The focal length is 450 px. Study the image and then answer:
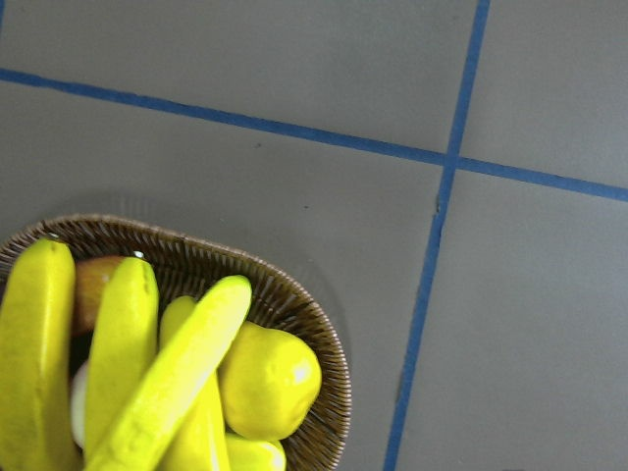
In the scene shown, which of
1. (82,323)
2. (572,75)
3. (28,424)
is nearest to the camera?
(28,424)

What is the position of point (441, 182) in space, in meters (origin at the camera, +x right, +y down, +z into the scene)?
(0.104, -0.043, 0.375)

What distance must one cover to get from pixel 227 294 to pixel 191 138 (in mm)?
145

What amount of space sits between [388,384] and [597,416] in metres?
0.17

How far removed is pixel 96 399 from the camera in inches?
11.09

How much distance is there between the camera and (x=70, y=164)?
388 millimetres

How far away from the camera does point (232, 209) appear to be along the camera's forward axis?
1.255ft

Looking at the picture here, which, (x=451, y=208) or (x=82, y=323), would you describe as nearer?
(x=82, y=323)

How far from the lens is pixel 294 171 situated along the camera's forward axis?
38.0 cm

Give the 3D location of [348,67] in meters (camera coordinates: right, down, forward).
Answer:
(0.028, -0.138, 0.376)

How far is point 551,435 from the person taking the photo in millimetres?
375

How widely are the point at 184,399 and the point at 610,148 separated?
1.223ft

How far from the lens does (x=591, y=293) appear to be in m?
0.37

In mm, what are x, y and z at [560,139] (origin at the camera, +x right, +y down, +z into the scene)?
(200, -77, 370)

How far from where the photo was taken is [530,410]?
376mm

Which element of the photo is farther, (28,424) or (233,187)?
(233,187)

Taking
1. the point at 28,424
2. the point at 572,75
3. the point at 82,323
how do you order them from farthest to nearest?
the point at 572,75, the point at 82,323, the point at 28,424

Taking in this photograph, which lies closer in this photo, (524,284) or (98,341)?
(98,341)

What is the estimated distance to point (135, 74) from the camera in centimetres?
38.4

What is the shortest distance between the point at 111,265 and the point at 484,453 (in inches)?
13.24

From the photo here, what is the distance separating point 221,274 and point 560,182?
28.6 centimetres

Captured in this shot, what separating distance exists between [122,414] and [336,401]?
0.15 meters

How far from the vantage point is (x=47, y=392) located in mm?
287
